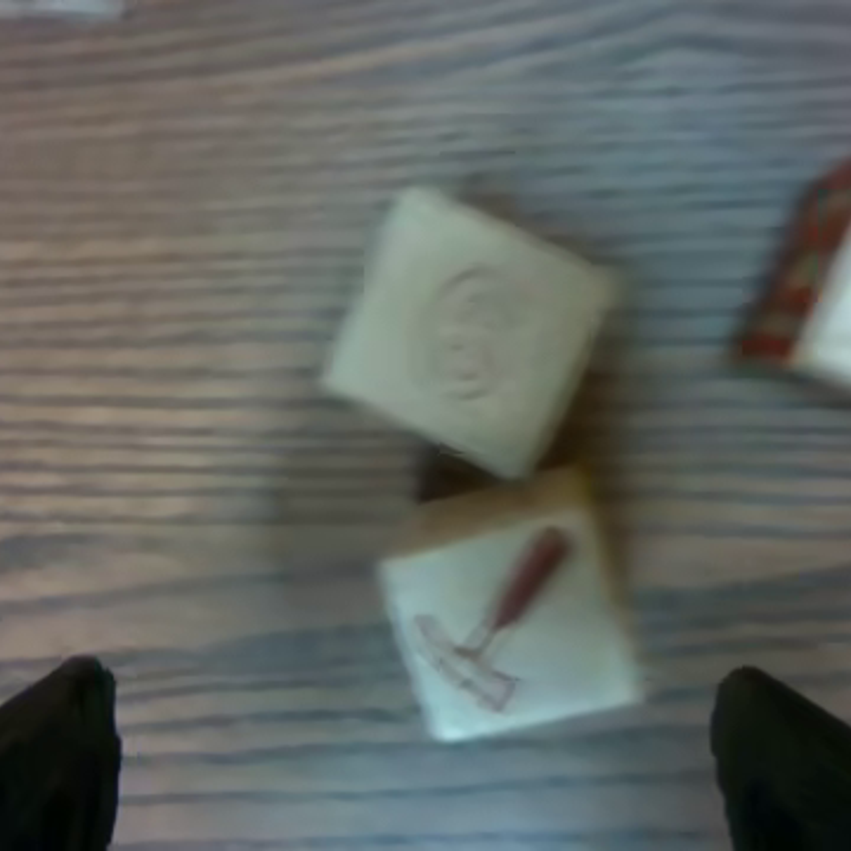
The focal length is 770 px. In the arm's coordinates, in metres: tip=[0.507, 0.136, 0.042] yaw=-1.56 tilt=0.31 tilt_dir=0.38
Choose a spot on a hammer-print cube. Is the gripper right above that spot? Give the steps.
Hammer-print cube: at (504, 606)
Spot straight below the gripper: (444, 653)
Gap right in the picture ≈ 0.009 m
Gap up in the picture ≈ 0.008 m
Picture right, in the arm's axes = (cos(yaw), sin(yaw)) = (cos(-1.56), sin(-1.56)) = (0.011, -1.000)
Picture up, in the arm's axes = (-sin(yaw), cos(yaw)) = (1.000, 0.011)
Move = gap right * picture right + gap up * picture up = 0.009 * (0.011, -1.000) + 0.008 * (1.000, 0.011) = (0.008, -0.009) m
Target = tip + move = (0.507, 0.136) + (0.008, -0.009) = (0.515, 0.127) m
Length of the move = sqrt(0.008^2 + (-0.009)^2) = 0.012 m
Lined up (within 0.02 m)? 0.012 < 0.02, so yes
